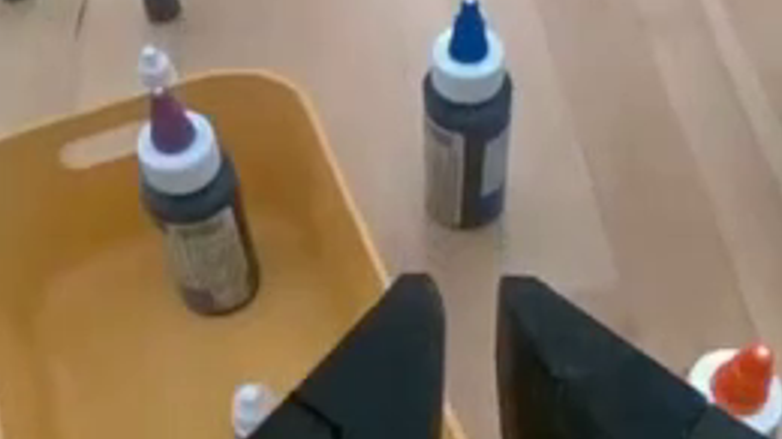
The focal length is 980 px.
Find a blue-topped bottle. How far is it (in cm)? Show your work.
Location: (470, 82)
Opposite edges: (425, 112), (509, 112)
Apparent size = 509 - 425 = 84 px
Real size ≈ 3.2 cm
Distance = focal length · real size / apparent size = 980 · 3.2 / 84 = 37.3 cm
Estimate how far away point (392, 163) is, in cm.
45.1
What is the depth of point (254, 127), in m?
0.391
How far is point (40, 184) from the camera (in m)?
0.381
